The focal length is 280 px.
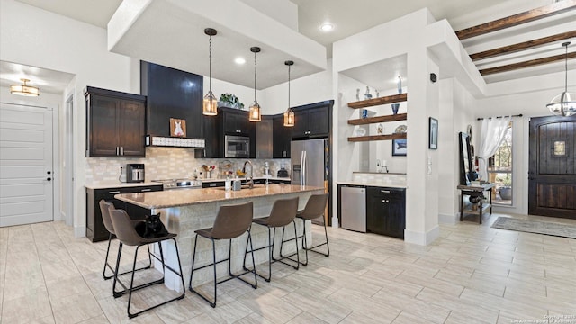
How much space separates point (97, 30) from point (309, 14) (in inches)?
145

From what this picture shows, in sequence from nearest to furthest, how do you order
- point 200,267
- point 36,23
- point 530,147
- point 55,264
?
1. point 200,267
2. point 55,264
3. point 36,23
4. point 530,147

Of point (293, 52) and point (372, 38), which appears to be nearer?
point (293, 52)

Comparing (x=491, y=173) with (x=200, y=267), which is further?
(x=491, y=173)

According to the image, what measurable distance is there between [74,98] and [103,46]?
105 centimetres

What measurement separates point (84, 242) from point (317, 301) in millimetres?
3934

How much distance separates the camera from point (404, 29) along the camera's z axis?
446 cm

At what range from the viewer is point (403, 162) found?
21.2 ft

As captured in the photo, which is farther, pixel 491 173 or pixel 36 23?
pixel 491 173

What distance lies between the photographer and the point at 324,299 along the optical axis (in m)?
2.61

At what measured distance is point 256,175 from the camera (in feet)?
23.3

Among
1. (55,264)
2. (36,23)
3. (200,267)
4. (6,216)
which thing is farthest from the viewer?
(6,216)

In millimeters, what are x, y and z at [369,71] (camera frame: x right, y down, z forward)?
(1554, -1726, 5355)

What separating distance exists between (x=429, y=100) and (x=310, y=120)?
2.27m

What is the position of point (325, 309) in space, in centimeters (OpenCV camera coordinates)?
(33, 128, 245)

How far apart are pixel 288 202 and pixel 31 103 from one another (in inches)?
234

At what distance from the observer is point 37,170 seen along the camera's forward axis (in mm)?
5699

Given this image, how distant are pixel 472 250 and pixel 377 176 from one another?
1809mm

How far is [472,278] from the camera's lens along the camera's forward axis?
10.1ft

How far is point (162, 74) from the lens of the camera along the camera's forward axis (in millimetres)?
5156

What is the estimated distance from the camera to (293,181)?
20.0ft

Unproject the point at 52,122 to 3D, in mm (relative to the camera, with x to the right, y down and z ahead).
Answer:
(-4906, -816, 5852)

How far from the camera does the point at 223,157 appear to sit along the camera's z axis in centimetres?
614
